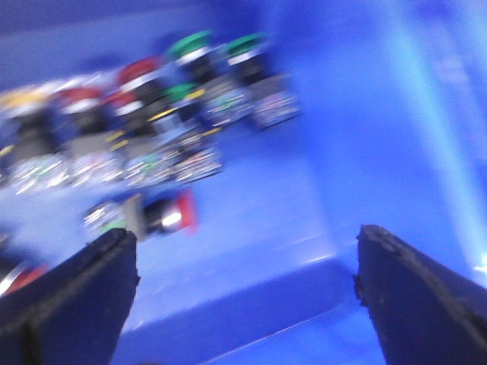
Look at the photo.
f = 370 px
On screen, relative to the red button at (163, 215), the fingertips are lower.
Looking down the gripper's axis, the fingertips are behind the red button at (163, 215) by 16.1 cm.
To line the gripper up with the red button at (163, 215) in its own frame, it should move 5.9 cm left and 6.4 cm down.
